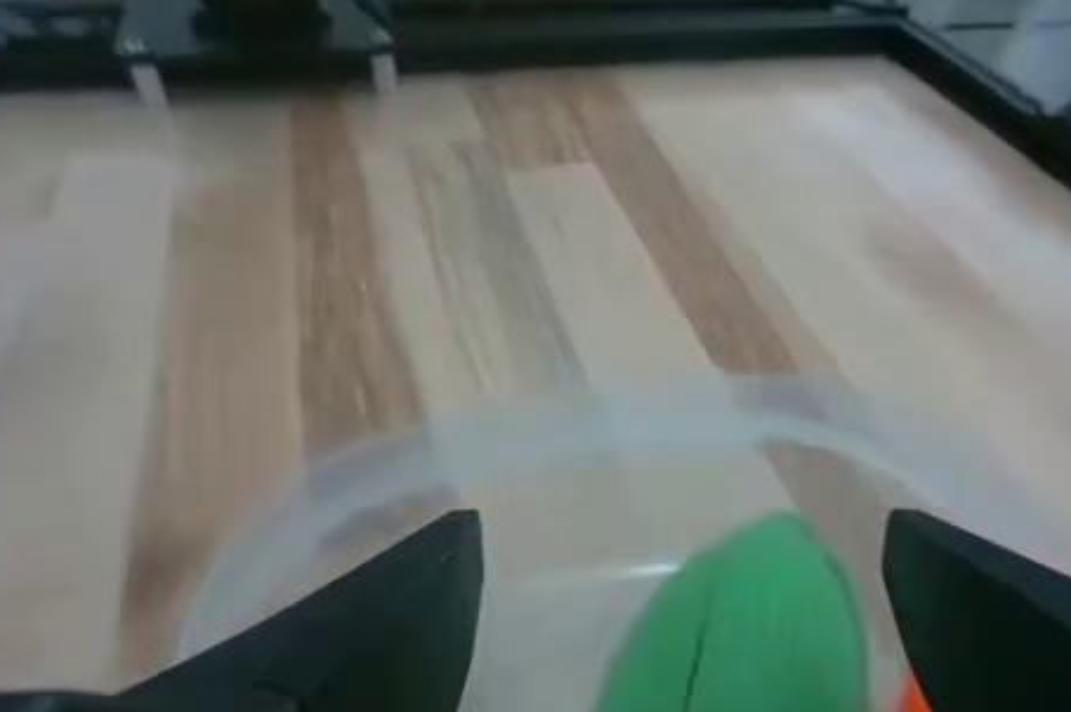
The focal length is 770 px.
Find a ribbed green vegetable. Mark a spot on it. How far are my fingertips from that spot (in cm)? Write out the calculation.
Where the fingertips would meet: pixel (689, 540), depth: about 10.9 cm
Ribbed green vegetable: pixel (734, 699), depth: about 13.2 cm
Ahead = object depth - fingertip depth = 13.2 - 10.9 = 2.3 cm
Right of the fingertips: about 1.0 cm
Down from the fingertips: about 3.1 cm
Straight-line distance = sqrt(ahead^2 + right^2 + down^2) = sqrt(2.3^2 + 1.0^2 + 3.1^2) = 4.0 cm
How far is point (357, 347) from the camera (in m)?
0.250
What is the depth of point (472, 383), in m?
0.243
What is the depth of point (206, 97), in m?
0.366
